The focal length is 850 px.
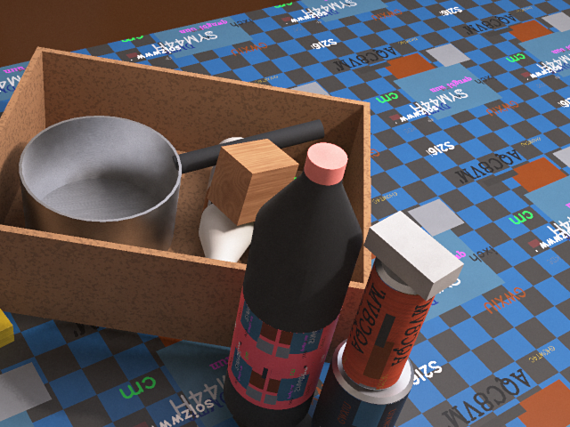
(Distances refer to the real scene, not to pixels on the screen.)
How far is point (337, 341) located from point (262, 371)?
130mm

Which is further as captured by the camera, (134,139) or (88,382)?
(134,139)

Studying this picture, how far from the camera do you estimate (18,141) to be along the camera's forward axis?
948mm

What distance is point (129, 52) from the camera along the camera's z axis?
1.220 m

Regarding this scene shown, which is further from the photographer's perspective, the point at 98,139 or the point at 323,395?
the point at 98,139

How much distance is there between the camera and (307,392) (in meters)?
0.783

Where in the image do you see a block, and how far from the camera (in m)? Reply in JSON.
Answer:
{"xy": [413, 255], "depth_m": 0.633}

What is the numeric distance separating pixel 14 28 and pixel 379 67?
184.4 centimetres

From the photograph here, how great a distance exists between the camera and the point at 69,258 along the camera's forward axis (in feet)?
2.614

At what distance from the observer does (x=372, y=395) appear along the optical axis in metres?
0.725

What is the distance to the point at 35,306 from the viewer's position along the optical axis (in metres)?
0.850

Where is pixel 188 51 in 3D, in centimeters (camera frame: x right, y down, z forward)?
(-14.3, -24.0, 124.7)

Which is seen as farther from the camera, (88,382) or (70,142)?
(70,142)

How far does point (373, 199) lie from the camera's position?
42.28 inches

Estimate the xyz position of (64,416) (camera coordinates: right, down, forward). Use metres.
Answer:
(-0.206, 0.190, 0.785)

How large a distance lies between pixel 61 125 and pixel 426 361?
0.474 m

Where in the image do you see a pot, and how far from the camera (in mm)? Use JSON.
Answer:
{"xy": [118, 178], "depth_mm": 1013}

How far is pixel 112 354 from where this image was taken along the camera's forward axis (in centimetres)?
84.3

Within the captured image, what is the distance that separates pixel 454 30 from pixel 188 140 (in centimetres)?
57.0
